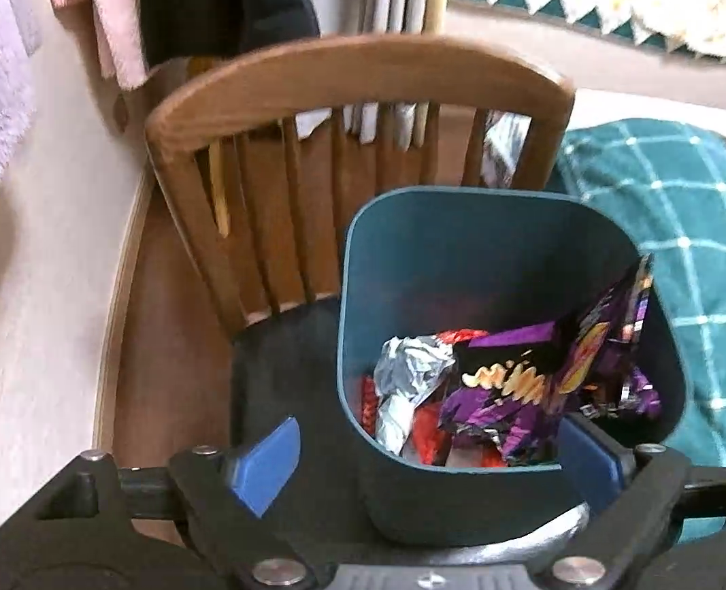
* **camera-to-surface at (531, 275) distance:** 43.3 centimetres
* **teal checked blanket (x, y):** (694, 269)
